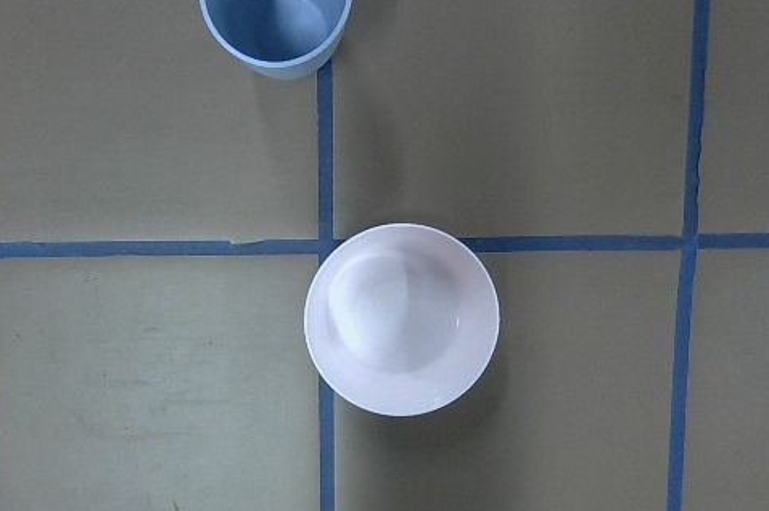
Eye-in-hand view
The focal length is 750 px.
Input: Could a parallel gripper set to 20 centimetres close around the pale pink bowl at <401, 318>?
Output: yep
Input: What distance separates the pale pink bowl at <401, 318> from the camera? A rough figure will do. Tell me briefly.
Output: The range from the camera to the pale pink bowl at <401, 318> is 49 centimetres.
